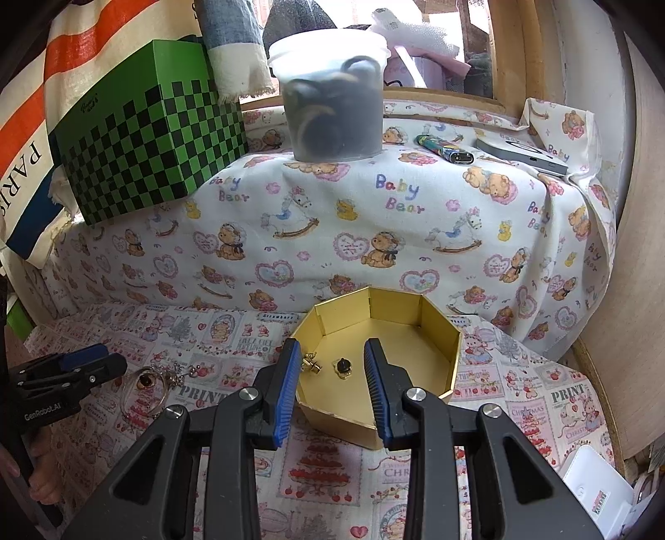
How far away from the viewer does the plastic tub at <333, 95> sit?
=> 5.6 inches, roughly.
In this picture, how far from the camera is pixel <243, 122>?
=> Pixel <243, 122> sits about 9.4 inches away.
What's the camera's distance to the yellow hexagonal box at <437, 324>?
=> It's roughly 7.4 inches from the lens.
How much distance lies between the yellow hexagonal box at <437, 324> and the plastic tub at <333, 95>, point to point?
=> My estimate is 7.4 inches.
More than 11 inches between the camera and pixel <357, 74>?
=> No.
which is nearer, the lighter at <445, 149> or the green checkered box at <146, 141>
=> The green checkered box, it seems.
